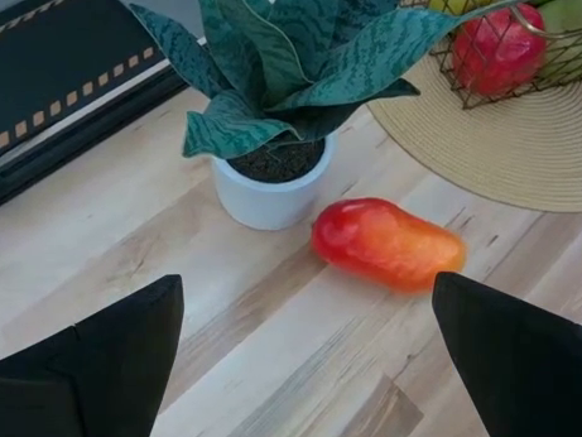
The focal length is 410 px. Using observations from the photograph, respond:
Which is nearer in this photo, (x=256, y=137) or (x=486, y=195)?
(x=256, y=137)

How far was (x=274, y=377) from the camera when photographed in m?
0.309

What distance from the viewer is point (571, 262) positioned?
371 millimetres

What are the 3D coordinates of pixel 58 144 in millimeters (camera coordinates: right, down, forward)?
(-209, -66, 357)

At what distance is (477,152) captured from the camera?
41.1 centimetres

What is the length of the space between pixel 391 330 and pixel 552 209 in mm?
199

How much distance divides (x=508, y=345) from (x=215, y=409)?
0.264 m

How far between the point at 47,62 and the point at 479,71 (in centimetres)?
44.0

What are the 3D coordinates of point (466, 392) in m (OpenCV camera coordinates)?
(0.134, 0.133, 0.317)

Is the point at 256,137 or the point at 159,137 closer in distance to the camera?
the point at 256,137

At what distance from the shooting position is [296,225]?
361mm

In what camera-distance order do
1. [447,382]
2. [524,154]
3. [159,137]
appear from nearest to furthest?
1. [447,382]
2. [159,137]
3. [524,154]

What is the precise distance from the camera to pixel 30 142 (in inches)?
14.26

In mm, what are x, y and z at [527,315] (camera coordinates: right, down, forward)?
(45, 18, 79)

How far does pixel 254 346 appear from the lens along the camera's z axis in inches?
12.45

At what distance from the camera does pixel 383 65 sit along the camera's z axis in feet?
0.625

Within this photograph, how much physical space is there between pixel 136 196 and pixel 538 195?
14.70 inches

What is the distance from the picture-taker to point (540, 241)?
377 millimetres

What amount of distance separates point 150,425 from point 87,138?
0.341 m

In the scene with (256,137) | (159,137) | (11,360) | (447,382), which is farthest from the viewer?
(159,137)

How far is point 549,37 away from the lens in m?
0.377

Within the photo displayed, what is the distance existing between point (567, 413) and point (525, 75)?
0.423m

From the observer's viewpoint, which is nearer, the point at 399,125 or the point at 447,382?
the point at 447,382
